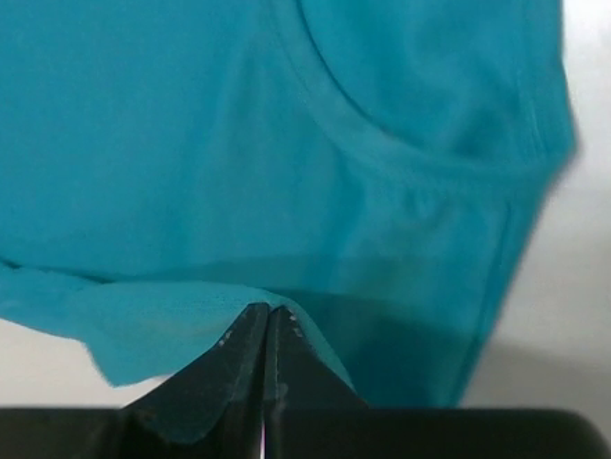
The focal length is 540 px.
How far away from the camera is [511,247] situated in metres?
0.172

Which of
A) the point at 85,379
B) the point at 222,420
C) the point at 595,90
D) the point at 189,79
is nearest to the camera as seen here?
the point at 222,420

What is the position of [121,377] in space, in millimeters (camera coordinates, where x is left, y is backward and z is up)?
(100, -287, -81)

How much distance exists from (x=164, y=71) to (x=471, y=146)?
134mm

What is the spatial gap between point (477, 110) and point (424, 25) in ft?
0.102

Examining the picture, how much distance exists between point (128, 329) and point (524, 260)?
0.193 meters

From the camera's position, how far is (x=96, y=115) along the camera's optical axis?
26.0 centimetres

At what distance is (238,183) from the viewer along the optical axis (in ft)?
0.731

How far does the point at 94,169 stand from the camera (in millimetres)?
270

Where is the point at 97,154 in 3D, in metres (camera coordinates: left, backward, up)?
(0.102, -0.266, 0.037)

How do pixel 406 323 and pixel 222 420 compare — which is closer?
pixel 222 420

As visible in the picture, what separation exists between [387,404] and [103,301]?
15.8cm

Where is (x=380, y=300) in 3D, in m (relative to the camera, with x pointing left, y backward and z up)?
(-0.027, -0.199, -0.026)

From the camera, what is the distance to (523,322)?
6.94 inches

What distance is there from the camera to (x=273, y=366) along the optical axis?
10.0 cm

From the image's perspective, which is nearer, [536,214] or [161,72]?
[536,214]

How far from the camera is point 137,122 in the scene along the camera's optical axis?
247mm

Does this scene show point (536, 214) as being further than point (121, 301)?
No

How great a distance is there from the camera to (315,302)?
0.702 ft

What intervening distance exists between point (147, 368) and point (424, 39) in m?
0.202

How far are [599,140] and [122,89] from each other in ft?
0.634

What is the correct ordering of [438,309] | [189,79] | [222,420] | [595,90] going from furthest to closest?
[189,79] > [438,309] > [595,90] > [222,420]

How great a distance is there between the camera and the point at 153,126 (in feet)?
0.795
